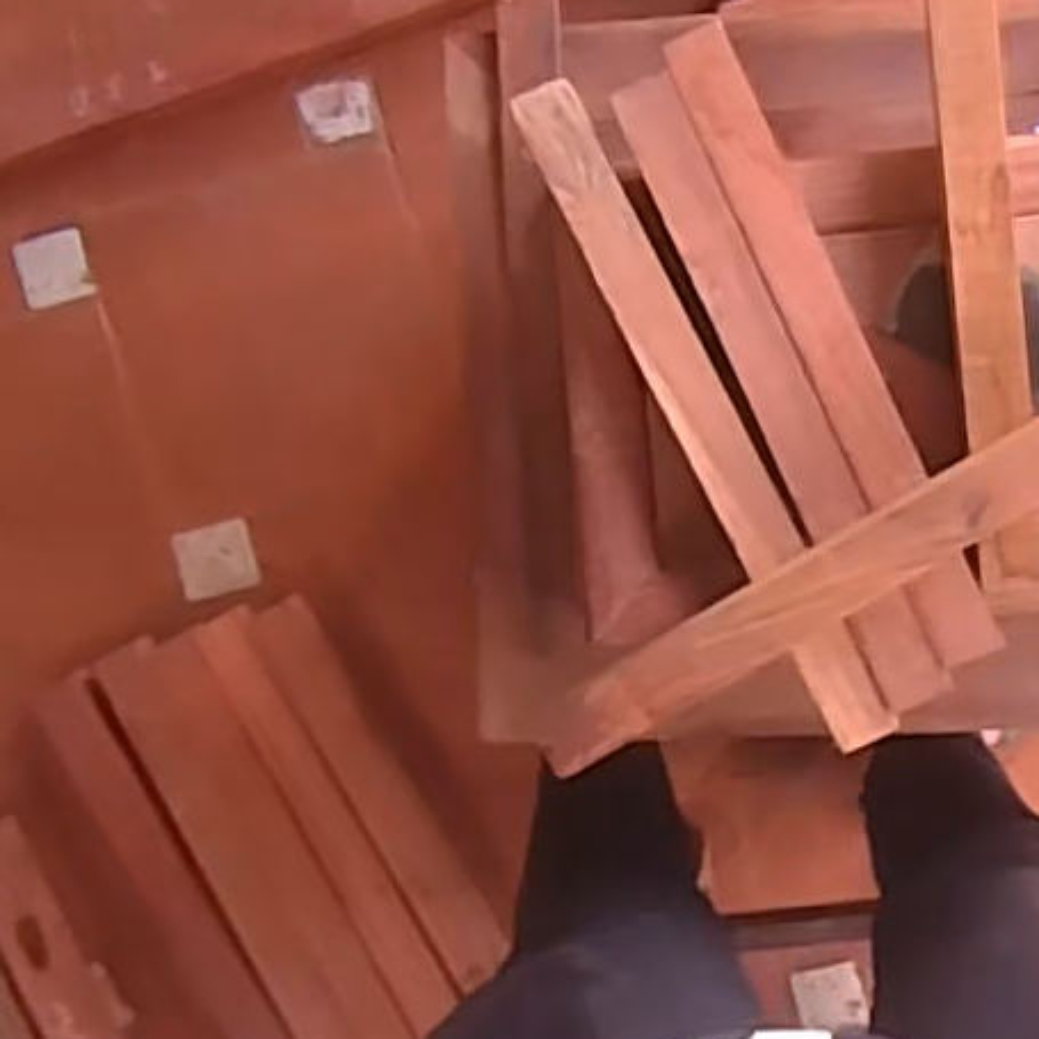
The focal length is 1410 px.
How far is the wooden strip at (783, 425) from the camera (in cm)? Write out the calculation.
Edges: (635, 81), (918, 700)
True size ≈ 32.9 cm
Apparent size = sqrt((918 - 635)^2 + (700 - 81)^2) = 681 px
Distance from the camera = focal length * true size / apparent size = 1410 * 32.9 / 681 = 68.1 cm
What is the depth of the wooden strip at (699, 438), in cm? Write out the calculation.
Edges: (559, 79), (843, 747)
True size ≈ 35.5 cm
Apparent size = sqrt((843 - 559)^2 + (747 - 79)^2) = 726 px
Distance from the camera = focal length * true size / apparent size = 1410 * 35.5 / 726 = 68.9 cm
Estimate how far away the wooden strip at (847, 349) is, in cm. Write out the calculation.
Edges: (688, 34), (974, 659)
True size ≈ 33.3 cm
Apparent size = sqrt((974 - 688)^2 + (659 - 34)^2) = 687 px
Distance from the camera = focal length * true size / apparent size = 1410 * 33.3 / 687 = 68.3 cm
